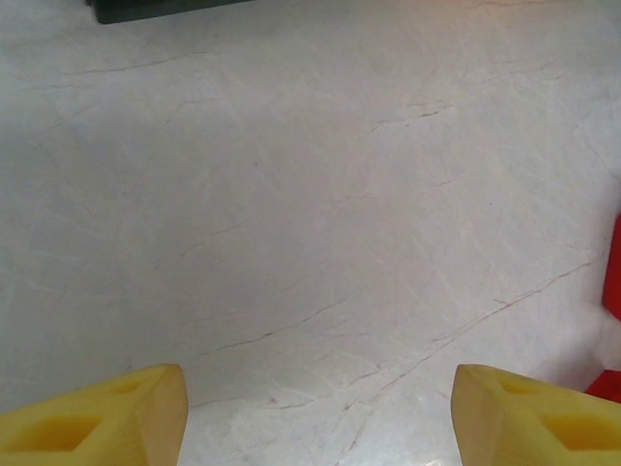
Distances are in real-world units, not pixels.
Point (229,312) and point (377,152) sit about 76 mm from each other.
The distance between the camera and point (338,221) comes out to 154 mm.
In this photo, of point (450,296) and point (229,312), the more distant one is point (450,296).
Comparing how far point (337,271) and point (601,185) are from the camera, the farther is point (601,185).
